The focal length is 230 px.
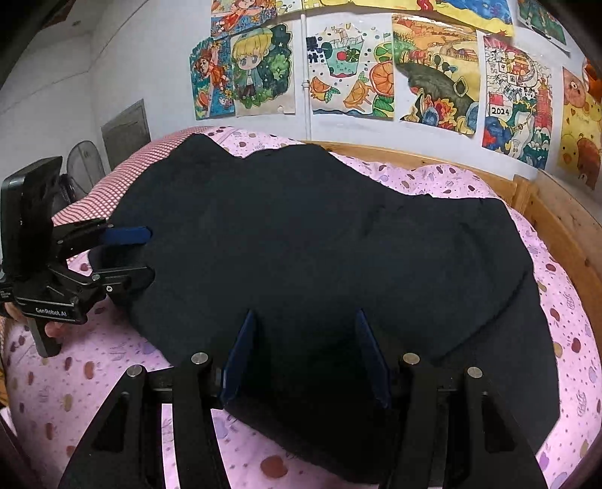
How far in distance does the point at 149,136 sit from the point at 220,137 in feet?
3.259

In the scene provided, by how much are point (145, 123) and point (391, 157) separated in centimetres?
133.9

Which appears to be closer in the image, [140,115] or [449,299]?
[449,299]

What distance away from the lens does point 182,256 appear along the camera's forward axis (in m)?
0.153

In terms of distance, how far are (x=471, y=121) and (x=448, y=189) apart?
34.7cm

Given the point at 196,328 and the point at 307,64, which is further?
the point at 307,64

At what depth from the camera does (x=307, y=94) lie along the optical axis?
0.613 meters

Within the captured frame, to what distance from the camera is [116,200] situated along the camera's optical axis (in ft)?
1.096

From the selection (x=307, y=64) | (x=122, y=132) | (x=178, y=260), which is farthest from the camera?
(x=122, y=132)

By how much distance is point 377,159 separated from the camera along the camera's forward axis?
594mm

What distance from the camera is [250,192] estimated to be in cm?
18.6

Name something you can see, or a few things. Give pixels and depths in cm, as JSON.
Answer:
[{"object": "coat", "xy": [320, 245], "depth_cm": 14.2}]

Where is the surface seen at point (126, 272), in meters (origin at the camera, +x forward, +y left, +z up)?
(0.136, 0.132, -0.014)

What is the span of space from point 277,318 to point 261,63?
2.766ft

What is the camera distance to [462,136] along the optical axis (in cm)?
48.8

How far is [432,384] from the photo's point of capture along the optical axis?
2.27 inches

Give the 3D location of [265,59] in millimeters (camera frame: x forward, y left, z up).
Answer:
(574, 129, 663)

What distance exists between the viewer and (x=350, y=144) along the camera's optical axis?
621 mm
